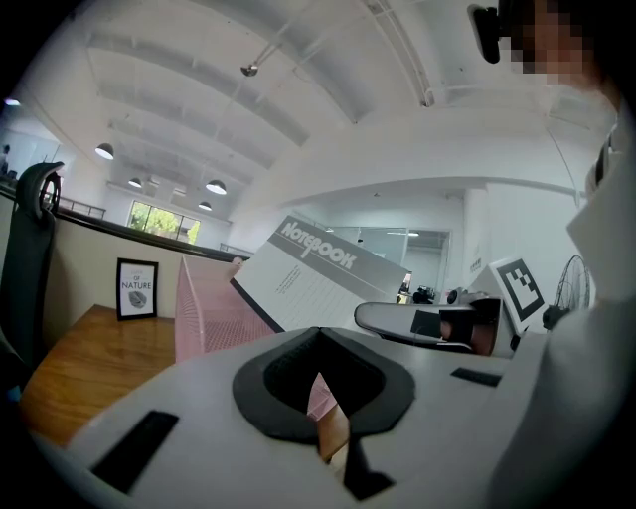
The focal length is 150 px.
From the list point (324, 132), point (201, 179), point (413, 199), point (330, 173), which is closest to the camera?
point (330, 173)

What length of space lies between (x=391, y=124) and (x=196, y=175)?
225.12 inches

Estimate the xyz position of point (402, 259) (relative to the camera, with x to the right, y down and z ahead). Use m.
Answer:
(1.832, 0.122, 3.011)

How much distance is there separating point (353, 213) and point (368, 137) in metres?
2.229

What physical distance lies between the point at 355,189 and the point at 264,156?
305.2 centimetres

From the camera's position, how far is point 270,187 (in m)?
3.441

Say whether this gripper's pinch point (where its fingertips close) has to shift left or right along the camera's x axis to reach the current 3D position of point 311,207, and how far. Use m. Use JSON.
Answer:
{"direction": "left", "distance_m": 0.195}

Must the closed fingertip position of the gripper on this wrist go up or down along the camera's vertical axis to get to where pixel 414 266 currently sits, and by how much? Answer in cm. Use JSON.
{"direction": "down", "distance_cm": 29.1}

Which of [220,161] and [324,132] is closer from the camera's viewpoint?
[324,132]

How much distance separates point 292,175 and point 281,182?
1.230ft

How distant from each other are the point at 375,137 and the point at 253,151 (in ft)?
10.195

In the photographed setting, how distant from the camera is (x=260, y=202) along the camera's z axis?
364.3 cm

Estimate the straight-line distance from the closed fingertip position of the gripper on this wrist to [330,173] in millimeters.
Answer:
2414

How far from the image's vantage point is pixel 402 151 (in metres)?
1.413

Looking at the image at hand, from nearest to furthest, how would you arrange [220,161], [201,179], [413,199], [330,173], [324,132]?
[330,173] → [324,132] → [413,199] → [220,161] → [201,179]

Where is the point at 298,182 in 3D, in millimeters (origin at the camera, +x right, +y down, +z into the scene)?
(-376, -1364, 2673)

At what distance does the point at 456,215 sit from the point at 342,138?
267.8 cm

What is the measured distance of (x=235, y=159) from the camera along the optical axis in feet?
11.312

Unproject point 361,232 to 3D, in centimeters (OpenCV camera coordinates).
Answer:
(111.1, -57.9, 380.2)

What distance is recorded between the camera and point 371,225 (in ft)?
11.702

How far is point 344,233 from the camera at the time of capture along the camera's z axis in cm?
407.8

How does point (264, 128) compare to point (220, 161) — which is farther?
point (220, 161)

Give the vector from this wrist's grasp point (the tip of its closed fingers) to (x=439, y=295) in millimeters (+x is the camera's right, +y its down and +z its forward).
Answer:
(2412, 775, 2362)

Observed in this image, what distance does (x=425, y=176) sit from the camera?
3.997 feet

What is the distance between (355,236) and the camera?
385.5cm

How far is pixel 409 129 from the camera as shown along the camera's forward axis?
137.5 centimetres

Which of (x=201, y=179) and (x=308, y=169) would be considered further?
(x=201, y=179)
